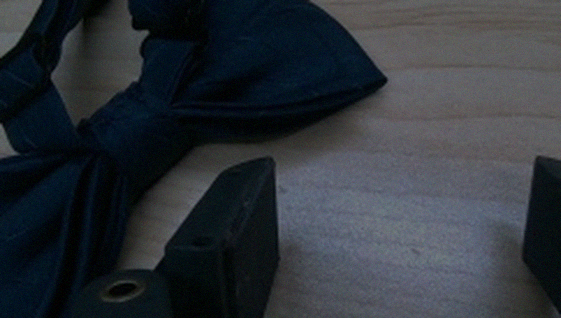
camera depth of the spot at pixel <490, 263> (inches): 4
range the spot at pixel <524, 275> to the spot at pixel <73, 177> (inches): 4
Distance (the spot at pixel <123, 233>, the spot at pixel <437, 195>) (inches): 3
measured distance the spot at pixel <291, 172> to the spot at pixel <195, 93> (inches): 1
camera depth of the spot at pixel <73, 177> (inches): 4
